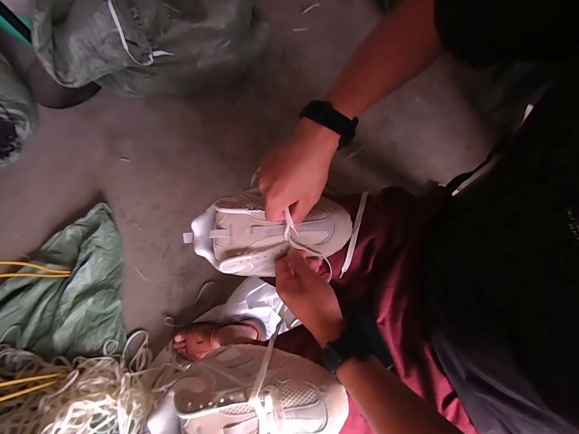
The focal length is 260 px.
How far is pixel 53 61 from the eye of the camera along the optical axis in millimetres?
826

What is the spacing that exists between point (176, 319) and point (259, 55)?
1.060 metres

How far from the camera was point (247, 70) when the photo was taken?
3.512ft

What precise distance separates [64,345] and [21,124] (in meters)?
0.907

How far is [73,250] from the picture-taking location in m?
0.918

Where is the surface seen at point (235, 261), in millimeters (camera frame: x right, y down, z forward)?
(-77, 64, 375)

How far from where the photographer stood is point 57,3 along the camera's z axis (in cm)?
79.3

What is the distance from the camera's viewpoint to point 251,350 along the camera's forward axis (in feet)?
1.216

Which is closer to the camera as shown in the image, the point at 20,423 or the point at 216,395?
the point at 216,395

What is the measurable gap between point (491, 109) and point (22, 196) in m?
1.753

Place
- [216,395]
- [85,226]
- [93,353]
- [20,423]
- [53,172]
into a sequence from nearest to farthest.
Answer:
1. [216,395]
2. [20,423]
3. [93,353]
4. [85,226]
5. [53,172]

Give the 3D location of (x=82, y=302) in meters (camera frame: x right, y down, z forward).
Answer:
(-0.659, 0.274, 0.835)

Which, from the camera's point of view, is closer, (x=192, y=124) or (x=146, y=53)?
(x=146, y=53)

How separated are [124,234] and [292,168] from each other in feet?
2.921

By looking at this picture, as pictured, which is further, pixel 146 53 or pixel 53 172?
pixel 53 172

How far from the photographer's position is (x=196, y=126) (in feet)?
3.617

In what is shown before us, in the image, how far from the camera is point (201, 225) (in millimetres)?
420

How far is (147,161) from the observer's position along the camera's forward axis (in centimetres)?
105.9

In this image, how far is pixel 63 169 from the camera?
3.493 ft

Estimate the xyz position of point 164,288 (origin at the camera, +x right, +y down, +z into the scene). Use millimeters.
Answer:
(-418, 239, 878)

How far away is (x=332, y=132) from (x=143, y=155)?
3.342ft

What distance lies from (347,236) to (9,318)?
3.656 ft

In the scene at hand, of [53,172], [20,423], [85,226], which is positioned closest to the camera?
[20,423]
